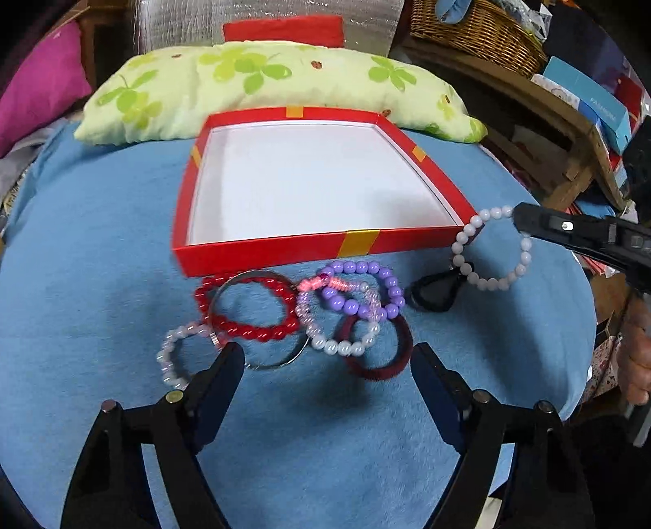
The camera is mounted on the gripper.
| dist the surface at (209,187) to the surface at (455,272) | 239 mm |
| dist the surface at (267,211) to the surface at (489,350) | 216 mm |
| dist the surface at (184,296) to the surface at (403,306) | 155 mm |
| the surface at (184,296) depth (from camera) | 153 mm |
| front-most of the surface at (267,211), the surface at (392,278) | The surface at (392,278) |
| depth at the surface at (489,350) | 163 mm |
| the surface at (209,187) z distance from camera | 213 mm |
